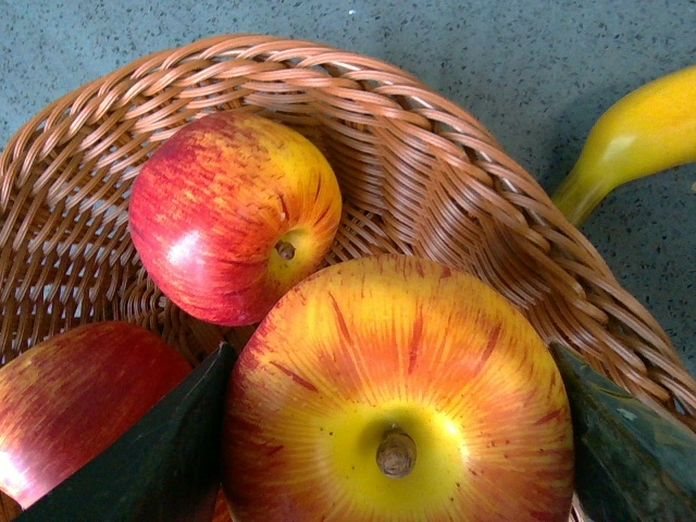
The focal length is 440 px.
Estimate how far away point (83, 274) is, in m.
0.200
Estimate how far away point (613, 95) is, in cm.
20.4
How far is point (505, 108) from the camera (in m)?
0.212
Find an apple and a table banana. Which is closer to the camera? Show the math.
Apple: pixel (395, 394), depth ≈ 7.3 cm
Table banana: pixel (644, 136), depth ≈ 17.2 cm
Compare the depths: 7.3 < 17.2
Closer: apple
